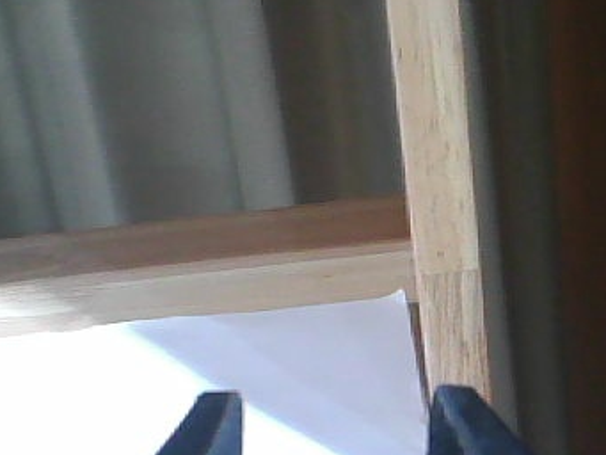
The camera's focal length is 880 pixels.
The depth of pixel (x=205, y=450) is 97 mm.
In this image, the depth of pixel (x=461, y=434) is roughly 100 mm.
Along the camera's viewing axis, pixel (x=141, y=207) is 731 mm out.
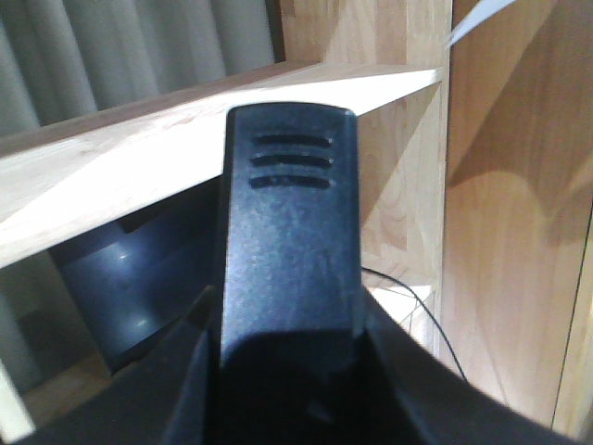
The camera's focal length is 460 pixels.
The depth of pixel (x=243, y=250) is 100 mm.
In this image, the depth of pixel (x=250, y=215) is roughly 102 mm.
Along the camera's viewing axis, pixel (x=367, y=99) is 512 mm out.
